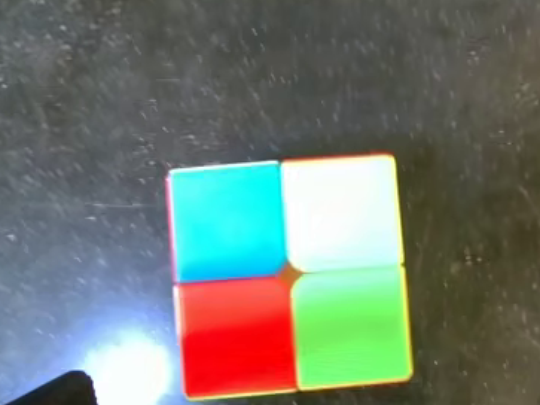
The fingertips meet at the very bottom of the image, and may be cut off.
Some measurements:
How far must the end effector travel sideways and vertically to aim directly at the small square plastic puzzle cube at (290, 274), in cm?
0.7 centimeters to the left, 1.6 centimeters up

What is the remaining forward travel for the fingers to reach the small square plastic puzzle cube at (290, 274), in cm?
1.6 centimeters

